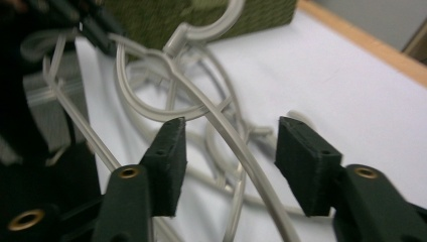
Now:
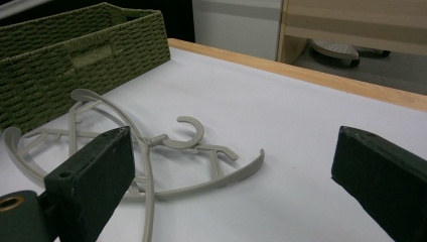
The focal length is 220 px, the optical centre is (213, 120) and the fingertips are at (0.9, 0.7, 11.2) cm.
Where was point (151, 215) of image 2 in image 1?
[237, 216]
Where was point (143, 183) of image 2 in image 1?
[235, 176]
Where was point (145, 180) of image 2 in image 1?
[237, 175]
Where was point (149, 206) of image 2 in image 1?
[236, 207]
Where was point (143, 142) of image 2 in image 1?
[243, 127]
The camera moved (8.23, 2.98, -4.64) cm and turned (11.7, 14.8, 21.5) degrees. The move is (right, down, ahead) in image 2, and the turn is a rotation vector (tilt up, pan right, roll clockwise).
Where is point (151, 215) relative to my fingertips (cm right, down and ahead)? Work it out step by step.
In image 1: (237, 216)
Lens distortion: small
Corrected for the turn = (237, 216) rotated by (-11.7, -14.8, -21.5) degrees = (227, 266)
Shift in x = 227 - 151 = 76 px
Pixels from centre = 227 - 213 = 14 px
Depth = (focal length · move right - pixels from centre · move ahead) / shift = (220 · 8.23 - 14 · (-4.64)) / 76 = (1810.6 - (-64.96)) / 76 = 1875.56 / 76 = 24.7 cm
Right of the camera = (x - centre x) · depth / focal length = (151 - 213) · 24.7 / 220 = -7.0 cm
Down from the camera = (y - centre y) · depth / focal length = (215 - 120) · 24.7 / 220 = 10.7 cm
From the fingertips = (right, down, depth) - fingertips = (-7.0, 10.7, 24.7) - (0.9, 0.7, 11.2) = (-7.9, 10.0, 13.5) cm
Between the fingers? no
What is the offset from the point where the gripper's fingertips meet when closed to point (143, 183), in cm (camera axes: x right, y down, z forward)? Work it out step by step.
In image 1: (235, 176)
Lens distortion: small
Corrected for the turn = (235, 176) rotated by (-11.7, -14.8, -21.5) degrees = (208, 224)
Shift in x = 208 - 143 = 65 px
Pixels from centre = 208 - 213 = -5 px
Depth = (focal length · move right - pixels from centre · move ahead) / shift = (220 · 8.23 - (-5) · (-4.64)) / 65 = (1810.6 - 23.2) / 65 = 1787.4 / 65 = 27.5 cm
Right of the camera = (x - centre x) · depth / focal length = (143 - 213) · 27.5 / 220 = -8.8 cm
Down from the camera = (y - centre y) · depth / focal length = (183 - 120) · 27.5 / 220 = 7.9 cm
From the fingertips = (right, down, depth) - fingertips = (-8.8, 7.9, 27.5) - (0.9, 0.7, 11.2) = (-9.7, 7.2, 16.3) cm
Between the fingers? no
